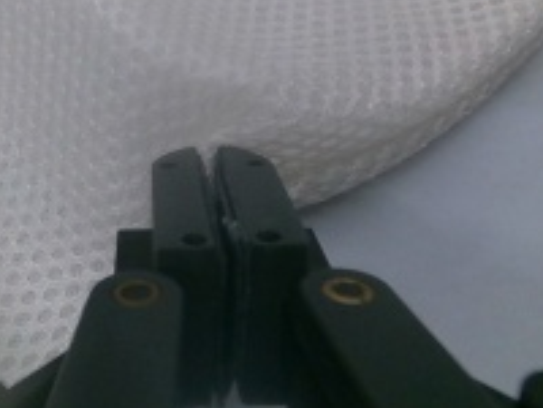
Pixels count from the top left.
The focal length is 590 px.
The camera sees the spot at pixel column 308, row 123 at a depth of 12 centimetres.
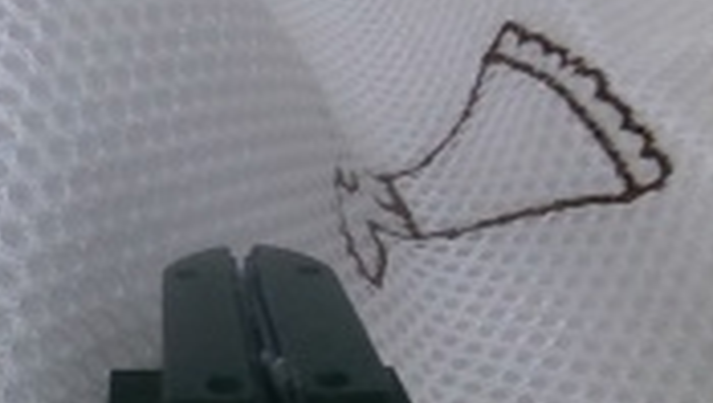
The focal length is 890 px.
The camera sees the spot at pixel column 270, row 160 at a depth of 15 centimetres.
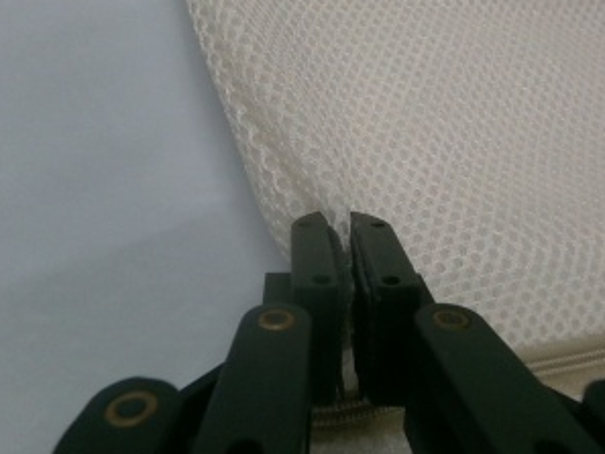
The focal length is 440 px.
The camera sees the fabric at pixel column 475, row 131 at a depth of 16 centimetres.
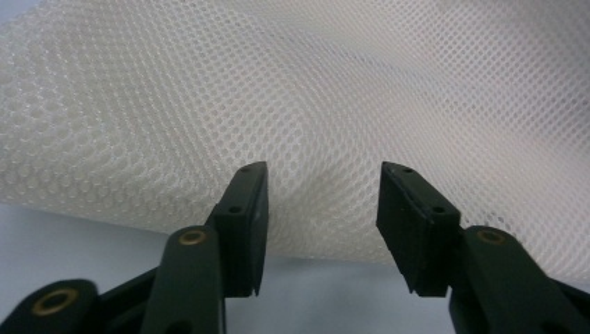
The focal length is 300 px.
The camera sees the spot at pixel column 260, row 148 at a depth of 14 centimetres.
